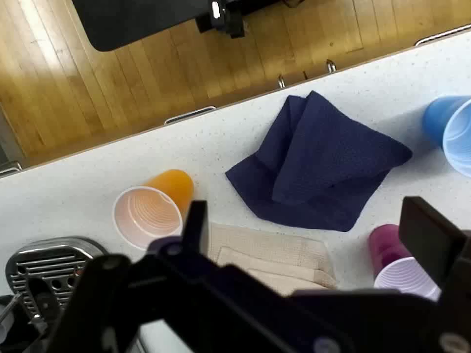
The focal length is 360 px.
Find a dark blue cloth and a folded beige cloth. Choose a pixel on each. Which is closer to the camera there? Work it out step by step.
Dark blue cloth: at (327, 157), depth ~ 45.9 cm
Folded beige cloth: at (273, 250), depth ~ 56.5 cm
Compare the depths: 45.9 < 56.5
Answer: dark blue cloth
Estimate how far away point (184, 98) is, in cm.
136.2
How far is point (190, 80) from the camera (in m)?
1.337
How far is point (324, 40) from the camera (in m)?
1.223
